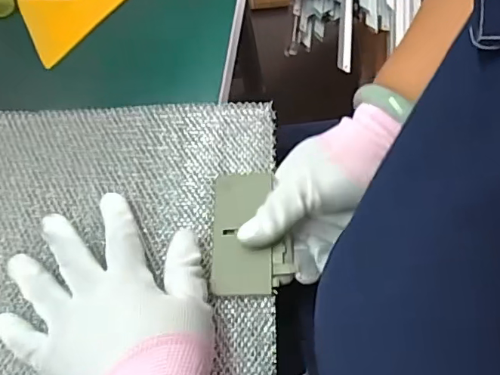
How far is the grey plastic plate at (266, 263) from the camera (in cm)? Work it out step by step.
Edge pixels: (252, 172), (252, 296)
True span ≈ 8.5 cm
Span in pixels = 296 - 172 = 124 px
Focal length ≈ 500 px
Depth = focal length · true span / span in pixels = 500 · 8.5 / 124 = 34.3 cm
